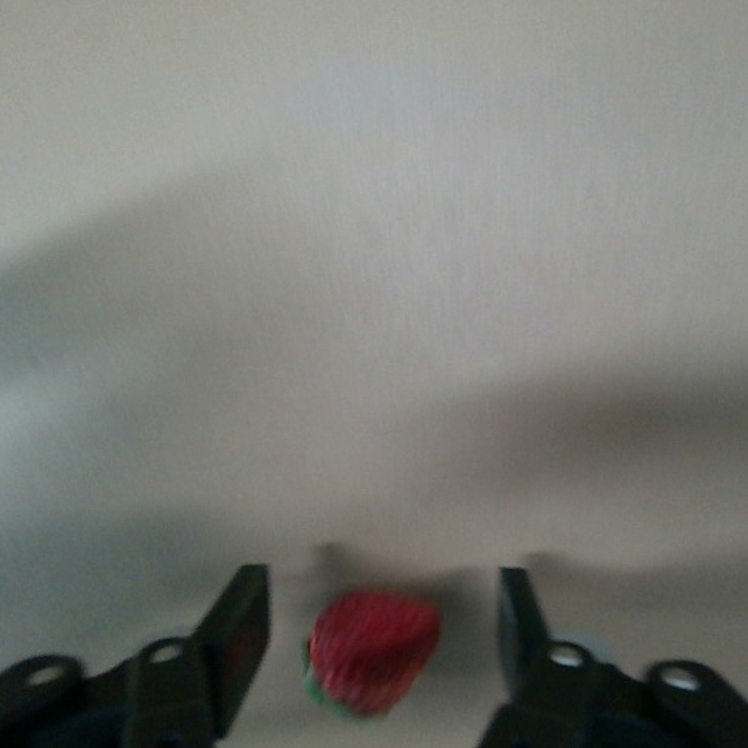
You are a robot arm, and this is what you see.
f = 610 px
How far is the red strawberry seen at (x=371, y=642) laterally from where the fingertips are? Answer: Left: 0.4 cm
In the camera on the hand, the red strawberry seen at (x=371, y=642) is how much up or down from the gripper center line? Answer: Down: 1.4 cm
